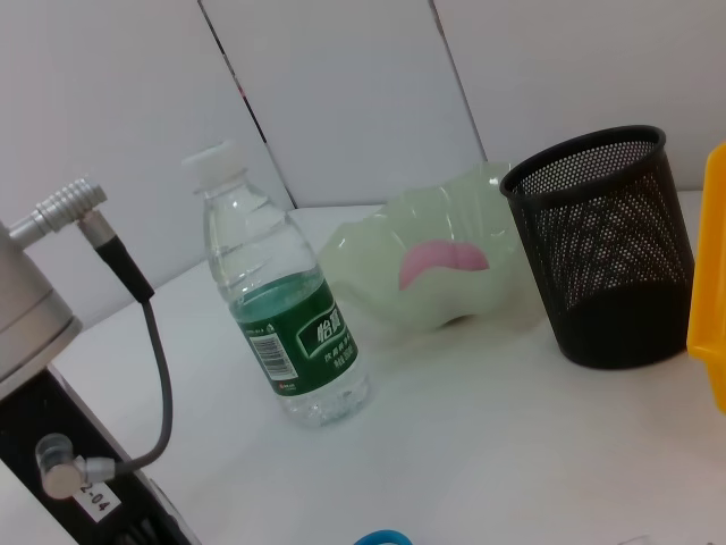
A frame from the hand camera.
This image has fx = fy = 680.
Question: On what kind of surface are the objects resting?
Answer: The objects are resting on a plain white surface.

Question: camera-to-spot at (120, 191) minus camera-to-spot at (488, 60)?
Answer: ~259 mm

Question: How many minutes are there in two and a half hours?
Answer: 150 minutes

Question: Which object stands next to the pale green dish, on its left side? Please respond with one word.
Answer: Bottle

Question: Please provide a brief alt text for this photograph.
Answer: Bottle, green dish and black mesh holder

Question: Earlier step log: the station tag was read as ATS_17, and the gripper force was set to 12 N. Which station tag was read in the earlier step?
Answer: The station tag was read as ATS_17.

